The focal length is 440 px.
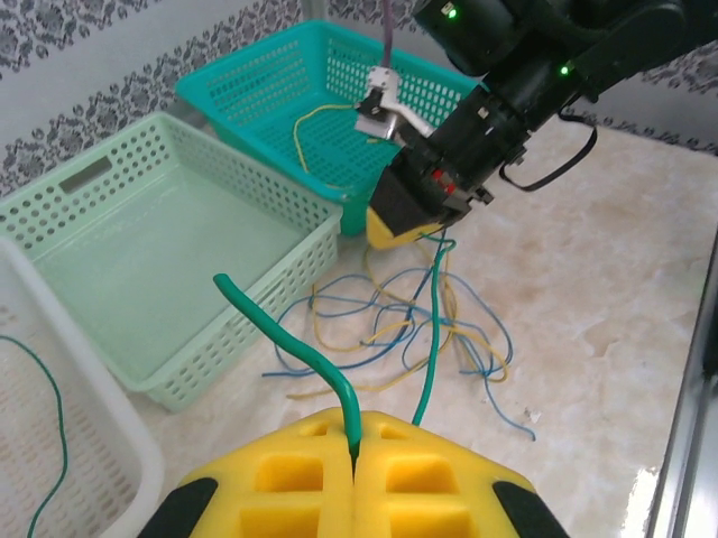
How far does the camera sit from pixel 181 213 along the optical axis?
57.7cm

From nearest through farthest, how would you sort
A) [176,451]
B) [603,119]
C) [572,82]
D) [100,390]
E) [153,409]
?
[572,82] < [100,390] < [176,451] < [153,409] < [603,119]

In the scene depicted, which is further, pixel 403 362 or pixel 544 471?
pixel 403 362

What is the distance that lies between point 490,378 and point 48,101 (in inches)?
24.09

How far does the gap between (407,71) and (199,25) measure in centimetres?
34.2

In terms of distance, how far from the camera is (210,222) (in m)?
0.564

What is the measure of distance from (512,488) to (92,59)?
0.694 meters

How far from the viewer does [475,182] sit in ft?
1.098

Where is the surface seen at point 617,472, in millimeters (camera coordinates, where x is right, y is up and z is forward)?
(216, -162, 354)

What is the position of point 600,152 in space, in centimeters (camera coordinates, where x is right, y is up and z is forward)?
(34.1, 16.4, 59.9)

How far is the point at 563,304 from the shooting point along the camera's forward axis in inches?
17.90

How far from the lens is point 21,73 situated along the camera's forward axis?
20.11 inches

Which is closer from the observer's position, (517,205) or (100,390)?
(100,390)

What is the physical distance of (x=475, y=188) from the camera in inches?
13.39

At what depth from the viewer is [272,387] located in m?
0.422

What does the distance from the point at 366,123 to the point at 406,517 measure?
35.6 centimetres

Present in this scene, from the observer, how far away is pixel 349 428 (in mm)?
81

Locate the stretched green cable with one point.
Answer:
[292, 348]
